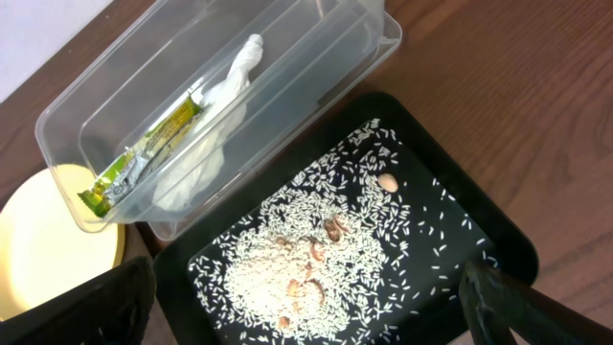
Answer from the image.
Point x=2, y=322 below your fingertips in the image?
Yes
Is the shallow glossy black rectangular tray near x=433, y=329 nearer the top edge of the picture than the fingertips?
No
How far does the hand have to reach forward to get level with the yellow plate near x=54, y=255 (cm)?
Approx. 21.0 centimetres
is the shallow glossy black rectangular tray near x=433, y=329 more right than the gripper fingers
Yes
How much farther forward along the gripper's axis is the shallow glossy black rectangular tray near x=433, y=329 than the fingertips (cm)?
Approx. 9.9 centimetres
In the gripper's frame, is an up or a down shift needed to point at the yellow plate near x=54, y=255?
Down
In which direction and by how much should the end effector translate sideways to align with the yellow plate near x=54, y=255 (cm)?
Left by 29.1 centimetres
